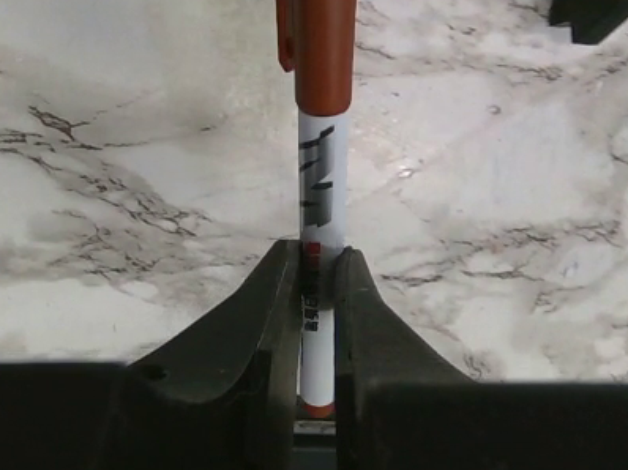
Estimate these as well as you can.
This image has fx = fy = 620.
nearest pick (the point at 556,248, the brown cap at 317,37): the brown cap at 317,37
